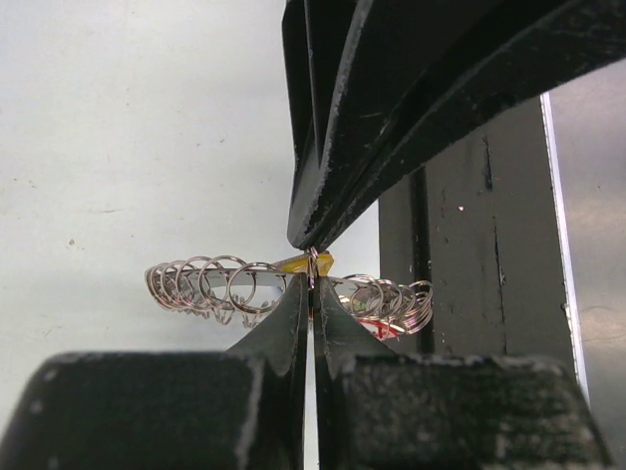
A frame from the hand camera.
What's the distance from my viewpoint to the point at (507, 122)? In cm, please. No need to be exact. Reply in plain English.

From the lens, the point at (507, 122) is about 35 centimetres away.

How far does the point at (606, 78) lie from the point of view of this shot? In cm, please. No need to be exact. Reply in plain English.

Relative to the camera, the point at (606, 78) sits at a depth of 38 centimetres.

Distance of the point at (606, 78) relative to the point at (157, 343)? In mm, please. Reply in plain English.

The Euclidean distance from the point at (157, 343) to the point at (606, 78) measures 477 millimetres.

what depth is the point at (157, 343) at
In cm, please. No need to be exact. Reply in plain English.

The distance from the camera to the point at (157, 343) is 30 centimetres.

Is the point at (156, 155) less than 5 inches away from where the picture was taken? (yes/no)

No.

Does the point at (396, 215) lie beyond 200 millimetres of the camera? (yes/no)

Yes.

